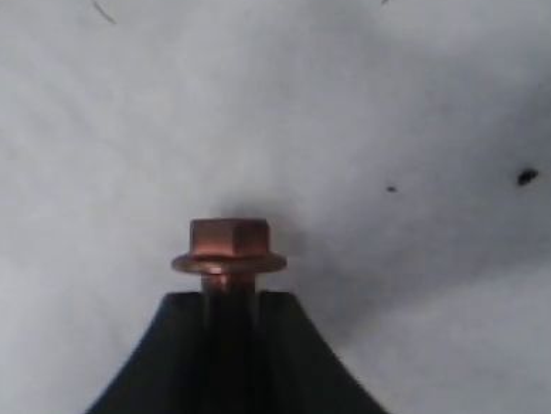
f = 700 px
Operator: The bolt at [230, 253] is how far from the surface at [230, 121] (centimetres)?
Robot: around 3 centimetres
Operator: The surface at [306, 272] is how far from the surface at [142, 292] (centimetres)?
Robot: around 3 centimetres
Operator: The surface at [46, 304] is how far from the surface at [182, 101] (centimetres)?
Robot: around 5 centimetres
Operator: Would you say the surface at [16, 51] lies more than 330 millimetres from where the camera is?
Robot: no
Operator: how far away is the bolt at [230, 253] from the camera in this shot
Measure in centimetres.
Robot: around 12 centimetres
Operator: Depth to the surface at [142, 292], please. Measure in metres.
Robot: around 0.15 metres
